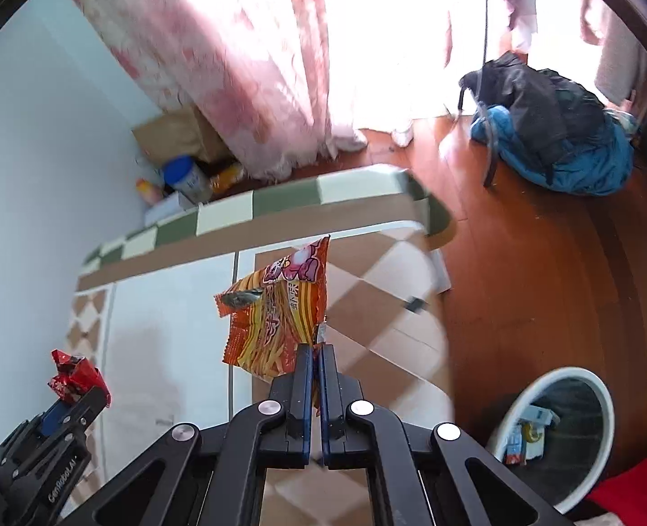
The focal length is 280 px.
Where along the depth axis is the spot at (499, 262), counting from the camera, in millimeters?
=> Approx. 630 millimeters.
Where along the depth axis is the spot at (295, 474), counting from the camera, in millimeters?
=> Approx. 177 millimeters.
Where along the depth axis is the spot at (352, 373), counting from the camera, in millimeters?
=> Approx. 206 millimeters.
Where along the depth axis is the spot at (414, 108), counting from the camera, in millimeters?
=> Approx. 859 millimeters.
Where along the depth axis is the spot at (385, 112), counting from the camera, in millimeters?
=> Approx. 820 millimeters.
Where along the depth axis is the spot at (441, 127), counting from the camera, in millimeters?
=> Approx. 878 millimeters.
